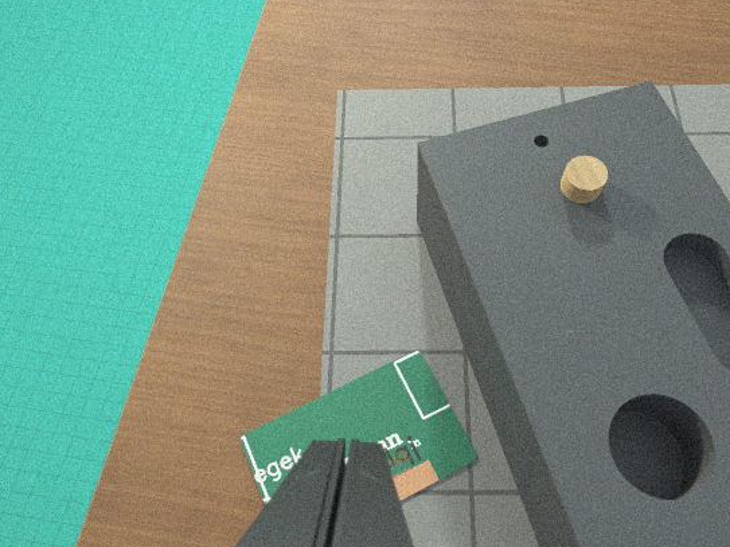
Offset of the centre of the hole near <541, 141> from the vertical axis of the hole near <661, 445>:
12 cm
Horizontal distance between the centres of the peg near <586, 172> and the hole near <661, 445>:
10 cm
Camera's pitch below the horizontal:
64 deg
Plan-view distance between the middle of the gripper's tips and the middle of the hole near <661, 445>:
9 cm
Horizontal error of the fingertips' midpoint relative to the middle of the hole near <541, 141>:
15 cm
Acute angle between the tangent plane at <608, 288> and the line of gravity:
90 deg
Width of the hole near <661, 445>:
3 cm
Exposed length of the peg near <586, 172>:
1 cm
